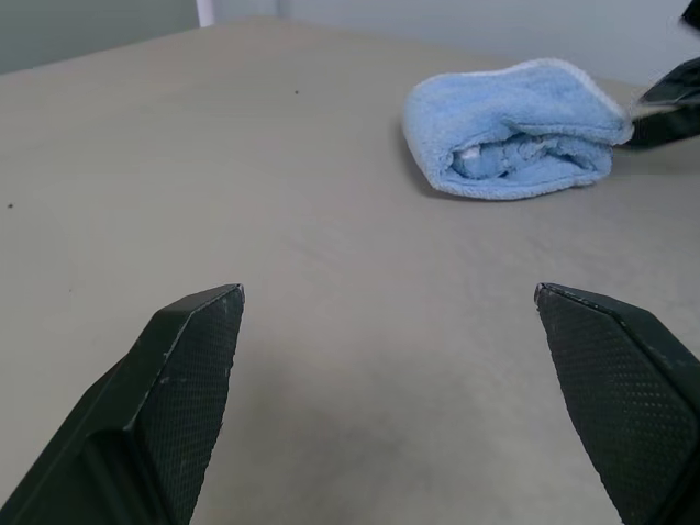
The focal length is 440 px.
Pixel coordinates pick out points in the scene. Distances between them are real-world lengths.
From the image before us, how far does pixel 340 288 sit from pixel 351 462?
9.5 cm

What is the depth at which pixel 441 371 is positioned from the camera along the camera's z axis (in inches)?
7.42

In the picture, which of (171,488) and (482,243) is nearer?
(171,488)

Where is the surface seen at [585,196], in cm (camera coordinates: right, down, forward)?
(17.2, -4.9, 31.6)

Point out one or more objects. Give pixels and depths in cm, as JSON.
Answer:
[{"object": "towel", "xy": [513, 130], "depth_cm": 29.0}]

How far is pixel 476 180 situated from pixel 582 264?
3.58 inches

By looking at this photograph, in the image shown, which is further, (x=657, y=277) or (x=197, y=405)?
(x=657, y=277)

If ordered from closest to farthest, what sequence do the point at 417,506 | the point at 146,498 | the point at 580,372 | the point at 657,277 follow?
1. the point at 146,498
2. the point at 580,372
3. the point at 417,506
4. the point at 657,277

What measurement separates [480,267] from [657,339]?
0.18 meters

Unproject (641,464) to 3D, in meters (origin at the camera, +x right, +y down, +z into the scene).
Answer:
(0.045, 0.031, 0.066)

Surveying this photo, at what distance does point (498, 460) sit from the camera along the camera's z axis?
6.21 inches

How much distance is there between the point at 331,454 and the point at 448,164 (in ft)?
0.67

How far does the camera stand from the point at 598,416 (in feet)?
0.26

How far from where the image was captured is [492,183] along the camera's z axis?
302mm

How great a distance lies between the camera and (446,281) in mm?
236

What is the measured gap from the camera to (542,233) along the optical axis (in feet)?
0.90

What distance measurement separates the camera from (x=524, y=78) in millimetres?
323

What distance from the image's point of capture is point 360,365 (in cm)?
18.9
